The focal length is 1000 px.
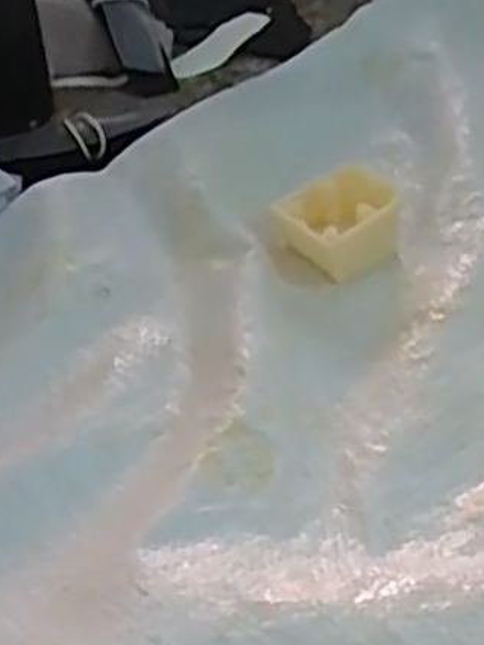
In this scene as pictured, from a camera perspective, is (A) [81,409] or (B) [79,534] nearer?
(B) [79,534]

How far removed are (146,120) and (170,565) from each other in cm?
37.1

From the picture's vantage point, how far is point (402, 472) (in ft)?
1.311

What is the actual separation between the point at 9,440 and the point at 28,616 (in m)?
0.097

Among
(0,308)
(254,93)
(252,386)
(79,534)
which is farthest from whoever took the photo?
(254,93)

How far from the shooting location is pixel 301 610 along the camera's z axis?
0.330m

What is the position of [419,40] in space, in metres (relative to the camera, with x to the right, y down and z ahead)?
(0.127, -0.200, 0.735)

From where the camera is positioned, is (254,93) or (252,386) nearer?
(252,386)

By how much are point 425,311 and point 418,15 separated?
357 millimetres

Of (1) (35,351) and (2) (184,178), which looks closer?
(1) (35,351)

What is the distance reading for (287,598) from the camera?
1.103 feet

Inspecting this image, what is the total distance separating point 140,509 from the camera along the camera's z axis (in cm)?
37.9

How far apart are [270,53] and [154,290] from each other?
320 millimetres

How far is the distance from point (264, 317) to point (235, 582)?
164 millimetres

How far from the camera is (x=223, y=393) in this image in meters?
0.426

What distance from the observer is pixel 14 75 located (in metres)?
0.714

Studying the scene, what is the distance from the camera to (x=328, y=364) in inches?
17.95

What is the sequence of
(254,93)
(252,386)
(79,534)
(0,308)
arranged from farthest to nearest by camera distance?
1. (254,93)
2. (0,308)
3. (252,386)
4. (79,534)

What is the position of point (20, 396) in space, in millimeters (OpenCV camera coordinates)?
(-99, 33, 446)

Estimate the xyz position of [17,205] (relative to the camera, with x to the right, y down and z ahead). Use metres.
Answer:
(-0.124, -0.063, 0.561)

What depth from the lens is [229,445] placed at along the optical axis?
0.401 meters

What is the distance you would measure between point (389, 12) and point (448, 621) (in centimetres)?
55.4

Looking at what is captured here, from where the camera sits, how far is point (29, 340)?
1.562 feet
